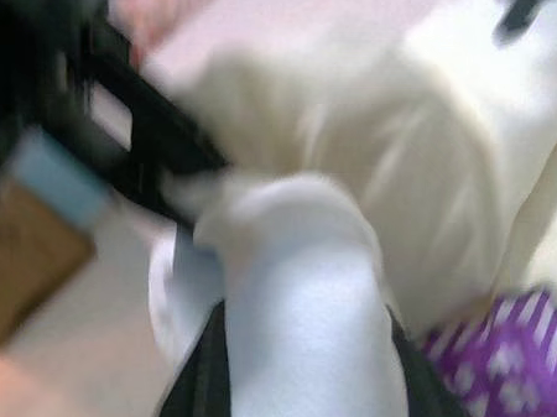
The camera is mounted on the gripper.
(1) Does the camera see the spot at (383, 370) from a shorter distance than the spot at (440, 269)?
A. Yes B. No
Solution: A
(2) Depth to the white fabric at pixel (308, 355), please.
A. 20 mm B. 65 mm C. 36 mm
Solution: B
(3) How long would a straight line from the spot at (291, 353) to the spot at (440, 269) be?
A. 72 mm B. 148 mm
Solution: B
(4) Distance of the spot at (337, 365) from the lens?
A. 117 mm B. 35 mm C. 64 mm D. 212 mm
Solution: C
(5) Roughly how far is the spot at (279, 266) from the white fabric at pixel (308, 355) in the actual scene? No need to be exact.
Solution: 15 mm.
(6) Check: the spot at (386, 368) nearer than 30 mm to camera?
A. No B. Yes
Solution: A
(7) How far back from the lens is the spot at (279, 266)?
A. 50 mm B. 117 mm C. 76 mm
Solution: C
(8) what depth is the spot at (291, 353) at
A. 33 mm B. 66 mm
Solution: B
